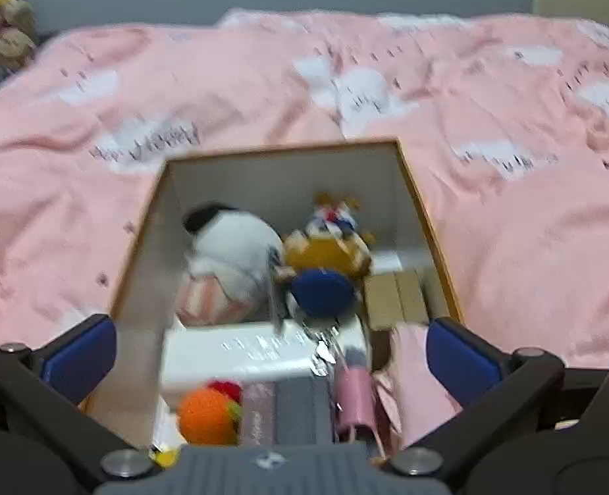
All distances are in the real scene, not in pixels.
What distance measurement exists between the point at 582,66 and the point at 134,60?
0.852 m

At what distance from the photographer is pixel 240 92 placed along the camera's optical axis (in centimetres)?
65.3

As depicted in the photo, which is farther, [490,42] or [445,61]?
[490,42]

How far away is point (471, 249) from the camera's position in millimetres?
382

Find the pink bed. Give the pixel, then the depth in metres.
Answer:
(577, 234), 0.339 metres

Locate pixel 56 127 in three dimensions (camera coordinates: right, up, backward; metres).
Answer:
(-0.366, 0.174, -0.651)

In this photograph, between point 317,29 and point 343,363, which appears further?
point 317,29

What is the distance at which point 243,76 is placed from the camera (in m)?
0.669

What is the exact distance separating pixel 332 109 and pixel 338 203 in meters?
0.259

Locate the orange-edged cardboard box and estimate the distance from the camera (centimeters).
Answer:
(419, 216), 36.4 centimeters

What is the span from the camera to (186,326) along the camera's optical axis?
393mm

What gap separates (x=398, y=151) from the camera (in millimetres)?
421

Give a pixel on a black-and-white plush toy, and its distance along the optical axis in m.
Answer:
(231, 243), 0.396 m

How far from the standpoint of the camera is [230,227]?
40.2cm

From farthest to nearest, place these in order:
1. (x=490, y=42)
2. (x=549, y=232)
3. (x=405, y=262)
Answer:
1. (x=490, y=42)
2. (x=405, y=262)
3. (x=549, y=232)

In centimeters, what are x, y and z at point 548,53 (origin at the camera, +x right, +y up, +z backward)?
(55.2, 41.8, -94.6)

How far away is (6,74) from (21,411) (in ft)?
7.749

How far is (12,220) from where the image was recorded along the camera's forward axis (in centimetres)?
48.5

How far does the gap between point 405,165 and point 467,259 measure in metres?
0.092

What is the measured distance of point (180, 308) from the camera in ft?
1.278
